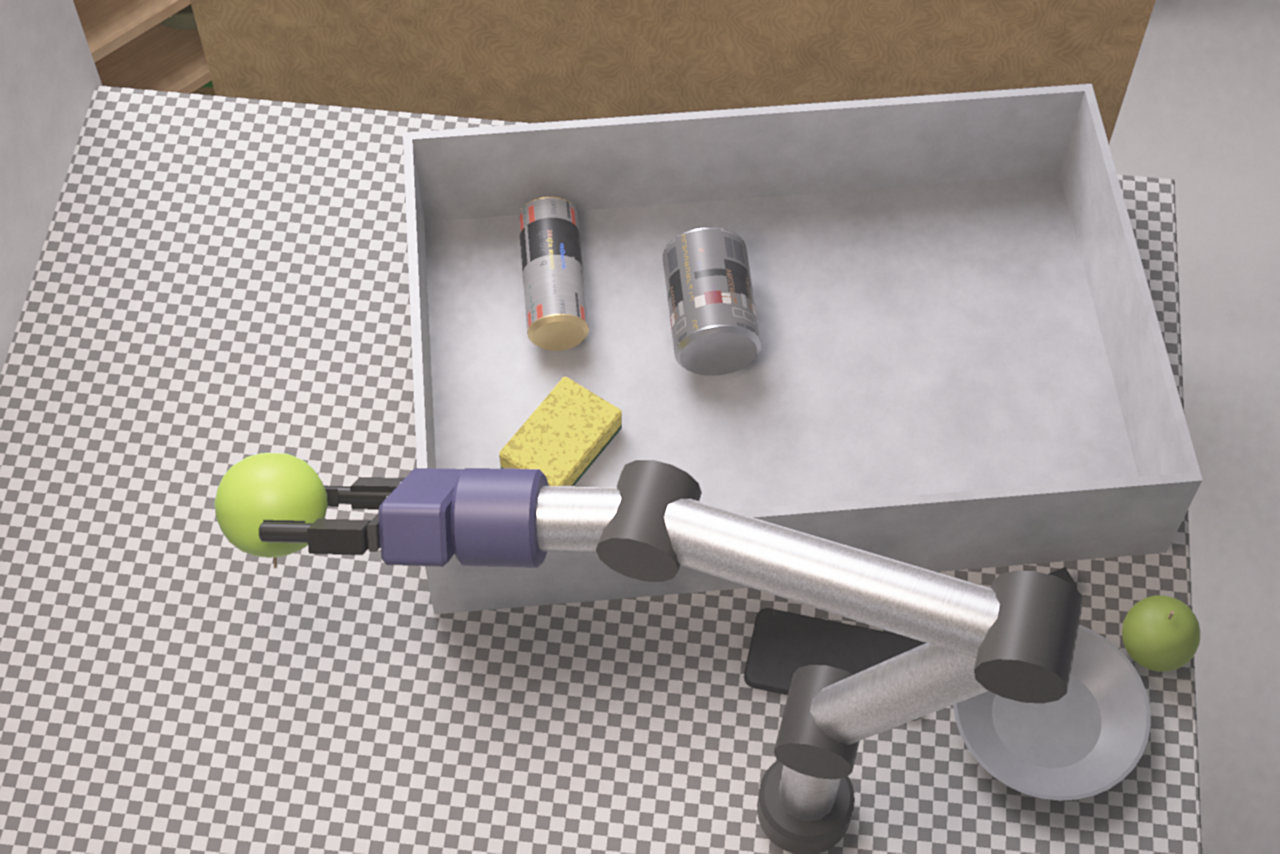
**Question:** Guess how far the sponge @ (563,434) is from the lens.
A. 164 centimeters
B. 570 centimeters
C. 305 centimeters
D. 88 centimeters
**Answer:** A. 164 centimeters

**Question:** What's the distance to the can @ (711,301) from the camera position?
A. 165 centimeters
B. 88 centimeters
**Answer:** A. 165 centimeters

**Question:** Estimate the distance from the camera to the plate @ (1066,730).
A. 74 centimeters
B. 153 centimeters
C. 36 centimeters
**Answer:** B. 153 centimeters

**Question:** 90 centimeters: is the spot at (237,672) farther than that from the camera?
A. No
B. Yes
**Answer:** B. Yes

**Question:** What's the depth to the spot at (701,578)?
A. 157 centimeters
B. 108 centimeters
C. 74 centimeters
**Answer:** A. 157 centimeters

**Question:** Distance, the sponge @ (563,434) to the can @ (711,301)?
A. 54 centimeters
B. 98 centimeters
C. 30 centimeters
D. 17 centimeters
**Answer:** D. 17 centimeters

